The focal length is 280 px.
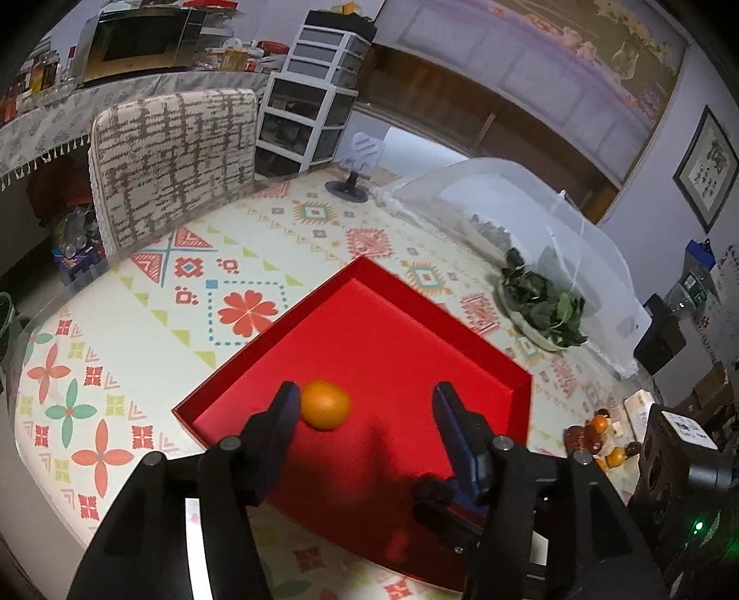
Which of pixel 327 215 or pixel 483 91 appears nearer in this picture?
pixel 327 215

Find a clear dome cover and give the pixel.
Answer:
[531,217]

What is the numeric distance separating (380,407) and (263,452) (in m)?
0.15

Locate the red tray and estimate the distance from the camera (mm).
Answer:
(415, 339), 287 mm

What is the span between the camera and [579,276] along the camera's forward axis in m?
0.52

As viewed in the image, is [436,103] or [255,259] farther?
[436,103]

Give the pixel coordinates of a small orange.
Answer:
[324, 404]

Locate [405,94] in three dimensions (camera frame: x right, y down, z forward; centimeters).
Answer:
(21.2, -121.5, 122.2)

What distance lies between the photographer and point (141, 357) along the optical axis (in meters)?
0.16

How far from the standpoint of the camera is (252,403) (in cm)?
18.0

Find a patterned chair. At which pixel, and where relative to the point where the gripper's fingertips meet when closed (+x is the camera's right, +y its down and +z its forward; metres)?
[176, 162], offset (-0.347, -0.308, 0.243)

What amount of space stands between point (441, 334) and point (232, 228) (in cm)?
27.1

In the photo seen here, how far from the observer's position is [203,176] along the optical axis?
46.0 cm

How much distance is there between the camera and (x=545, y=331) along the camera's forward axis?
0.37m

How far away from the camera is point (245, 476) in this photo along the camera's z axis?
6.4 cm

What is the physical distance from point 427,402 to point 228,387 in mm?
166

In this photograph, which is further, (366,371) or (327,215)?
(327,215)

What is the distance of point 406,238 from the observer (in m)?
0.44

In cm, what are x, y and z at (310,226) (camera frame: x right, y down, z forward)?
(-7.6, -11.5, 36.0)

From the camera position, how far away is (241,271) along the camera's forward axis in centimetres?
26.2

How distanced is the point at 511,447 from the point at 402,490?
0.453 ft
